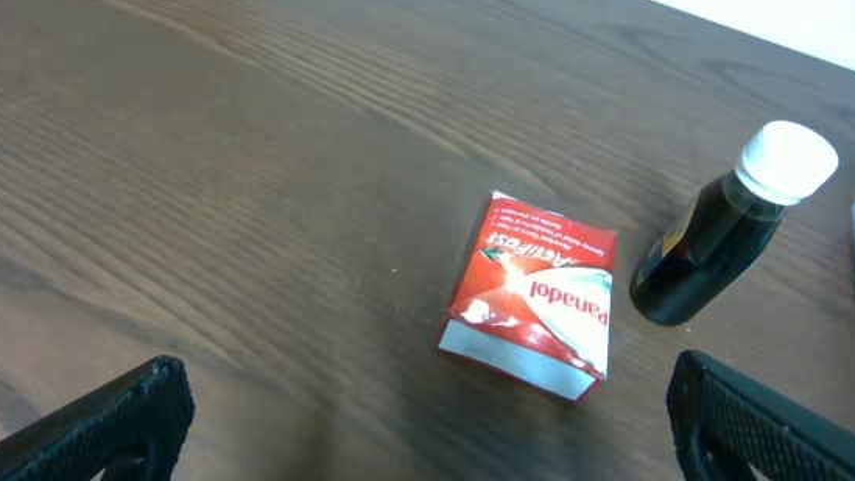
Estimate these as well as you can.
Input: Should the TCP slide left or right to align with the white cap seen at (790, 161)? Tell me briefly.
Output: right
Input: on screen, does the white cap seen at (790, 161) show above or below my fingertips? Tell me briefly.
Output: In the image, the white cap seen at (790, 161) is above the fingertips.
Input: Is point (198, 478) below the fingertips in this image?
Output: Yes.
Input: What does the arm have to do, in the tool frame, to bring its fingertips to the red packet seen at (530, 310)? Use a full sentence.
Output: Move the gripper 50 millimetres to the right, 68 millimetres down and 107 millimetres forward.
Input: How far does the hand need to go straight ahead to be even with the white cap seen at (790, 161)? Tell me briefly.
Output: Approx. 113 millimetres.
